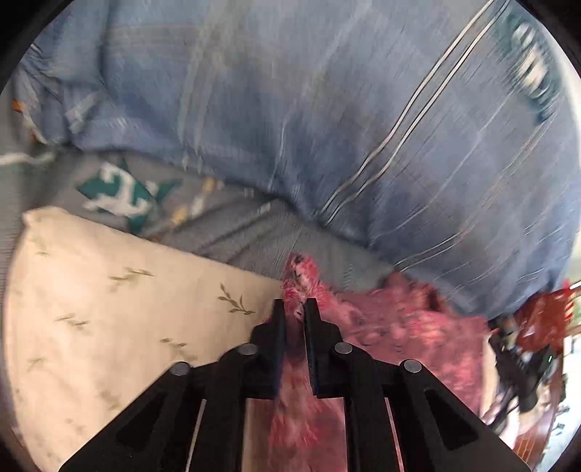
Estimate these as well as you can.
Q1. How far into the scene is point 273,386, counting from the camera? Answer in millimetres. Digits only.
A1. 64

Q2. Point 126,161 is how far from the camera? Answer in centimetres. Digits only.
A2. 12.5

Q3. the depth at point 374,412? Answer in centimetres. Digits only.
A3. 4.5

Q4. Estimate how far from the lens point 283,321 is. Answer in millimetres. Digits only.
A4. 97

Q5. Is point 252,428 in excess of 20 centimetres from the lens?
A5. No.

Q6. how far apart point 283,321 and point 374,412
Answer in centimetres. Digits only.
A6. 5.9

